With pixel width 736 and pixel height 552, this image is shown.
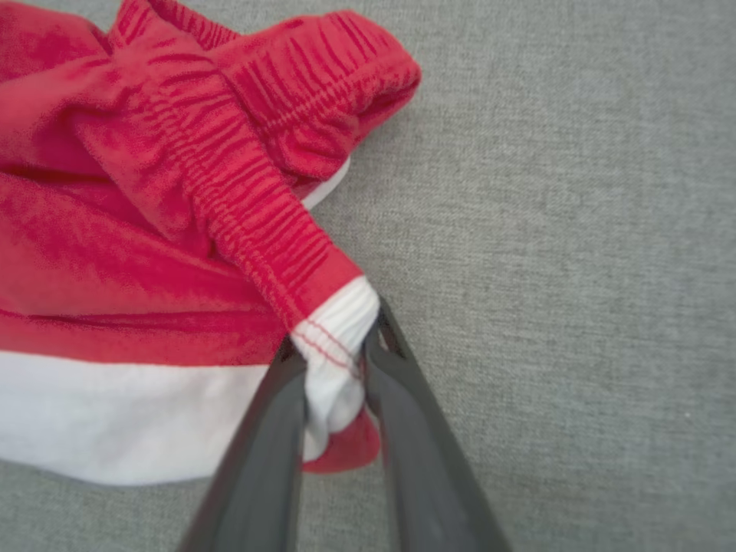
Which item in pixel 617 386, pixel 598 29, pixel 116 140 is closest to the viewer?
pixel 116 140

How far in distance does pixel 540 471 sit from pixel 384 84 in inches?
4.24

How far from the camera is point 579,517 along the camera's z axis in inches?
3.95

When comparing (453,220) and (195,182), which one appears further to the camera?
(453,220)

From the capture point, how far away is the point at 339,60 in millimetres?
91

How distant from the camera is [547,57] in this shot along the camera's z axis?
12.8 cm

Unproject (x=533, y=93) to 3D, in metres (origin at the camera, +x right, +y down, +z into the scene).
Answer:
(0.052, -0.058, 0.125)

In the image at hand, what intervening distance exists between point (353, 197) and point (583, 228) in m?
0.067

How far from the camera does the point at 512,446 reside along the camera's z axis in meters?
0.104

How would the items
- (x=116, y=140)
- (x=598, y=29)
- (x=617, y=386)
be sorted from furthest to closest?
(x=598, y=29) → (x=617, y=386) → (x=116, y=140)

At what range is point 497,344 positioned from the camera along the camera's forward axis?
10.9 centimetres

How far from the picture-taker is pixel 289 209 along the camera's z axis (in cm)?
8.8

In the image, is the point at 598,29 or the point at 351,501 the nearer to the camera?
the point at 351,501

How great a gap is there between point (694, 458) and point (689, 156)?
0.277 feet

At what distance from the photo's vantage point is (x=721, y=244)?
0.368 feet

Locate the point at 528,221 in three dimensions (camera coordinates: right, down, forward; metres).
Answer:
(0.047, -0.016, 0.115)

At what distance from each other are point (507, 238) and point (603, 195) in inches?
1.20

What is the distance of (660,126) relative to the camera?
12.1cm

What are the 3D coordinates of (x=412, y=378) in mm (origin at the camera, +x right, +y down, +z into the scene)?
(8, 19, 72)

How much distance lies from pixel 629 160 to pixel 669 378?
62 millimetres

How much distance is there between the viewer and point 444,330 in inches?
4.35

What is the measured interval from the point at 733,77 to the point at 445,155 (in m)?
0.095
